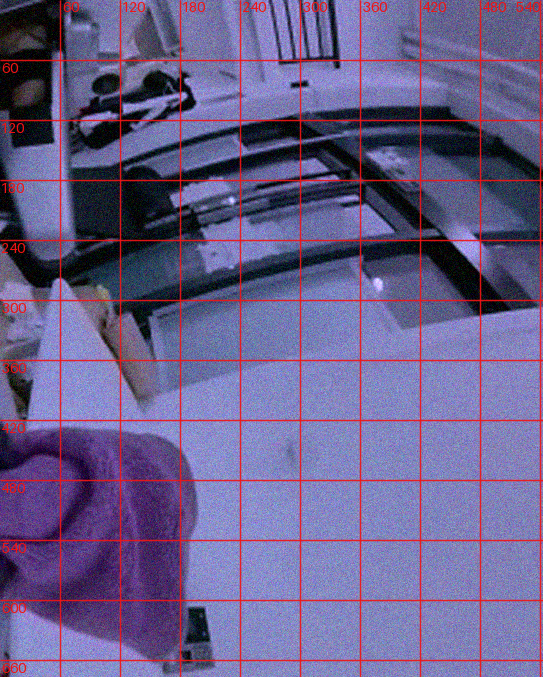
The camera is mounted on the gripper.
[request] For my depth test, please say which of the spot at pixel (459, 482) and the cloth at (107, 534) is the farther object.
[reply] spot at pixel (459, 482)
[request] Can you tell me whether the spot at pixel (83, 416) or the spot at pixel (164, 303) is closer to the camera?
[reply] spot at pixel (83, 416)
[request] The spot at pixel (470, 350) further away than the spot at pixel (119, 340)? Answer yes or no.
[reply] Yes.
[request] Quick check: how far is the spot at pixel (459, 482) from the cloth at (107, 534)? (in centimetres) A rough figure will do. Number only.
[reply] 123
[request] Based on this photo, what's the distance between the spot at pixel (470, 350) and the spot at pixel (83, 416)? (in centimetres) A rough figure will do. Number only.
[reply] 139
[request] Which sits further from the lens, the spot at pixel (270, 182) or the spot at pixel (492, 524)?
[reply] spot at pixel (270, 182)
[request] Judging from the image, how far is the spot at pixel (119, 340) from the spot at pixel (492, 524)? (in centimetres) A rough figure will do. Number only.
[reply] 132
